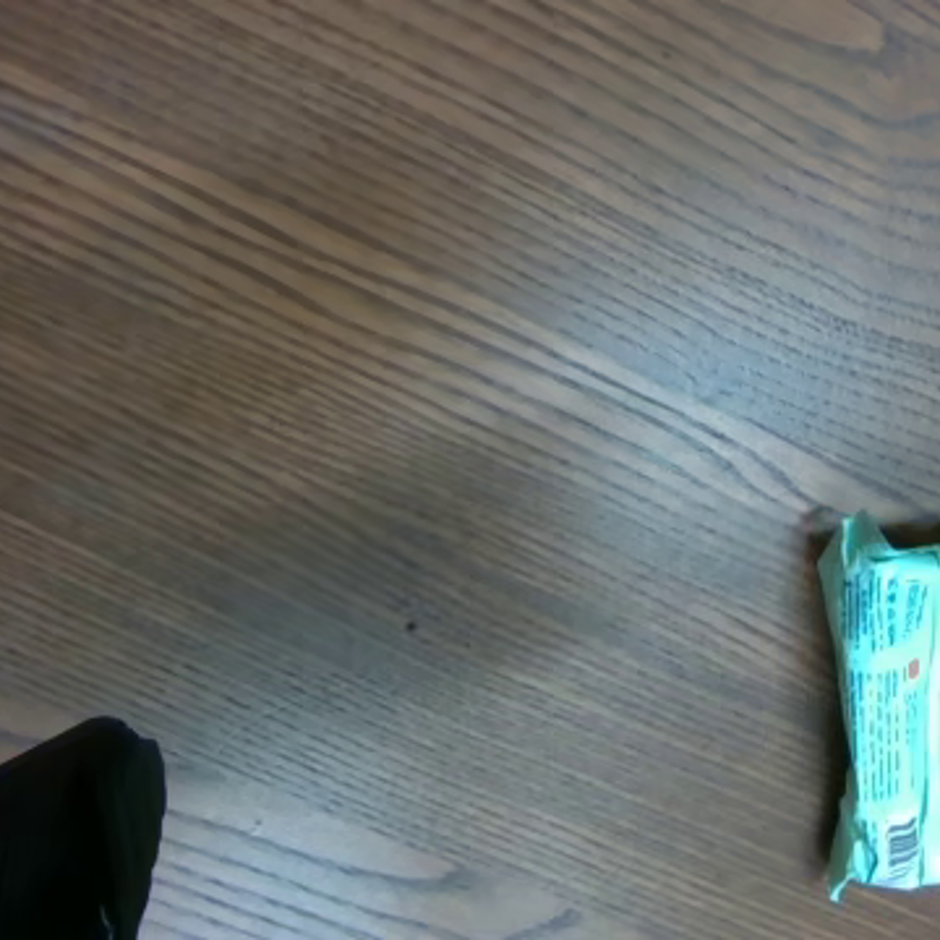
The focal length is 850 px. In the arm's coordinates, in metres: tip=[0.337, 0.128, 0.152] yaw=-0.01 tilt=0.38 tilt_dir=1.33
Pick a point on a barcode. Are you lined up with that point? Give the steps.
Barcode: pixel (904, 834)
Spot straight below the gripper: (504, 538)
Offset right in the picture ≈ 0.120 m
Offset up in the picture ≈ -0.085 m
Picture right, in the arm's axes = (cos(yaw), sin(yaw)) = (cos(-0.01), sin(-0.01)) = (1.000, -0.010)
Picture up, in the arm's axes = (-sin(yaw), cos(yaw)) = (0.010, 1.000)
Move = offset right × picture right + offset up × picture up = 0.120 × (1.000, -0.010) + (-0.085) × (0.010, 1.000) = (0.119, -0.086) m
Goal = tip + move = (0.337, 0.128) + (0.119, -0.086) = (0.456, 0.042) m
Distance to move = √(0.119² + (-0.086)²) = 0.147 m
Lined up (within 0.02 m)? 0.147 ≥ 0.02, so no
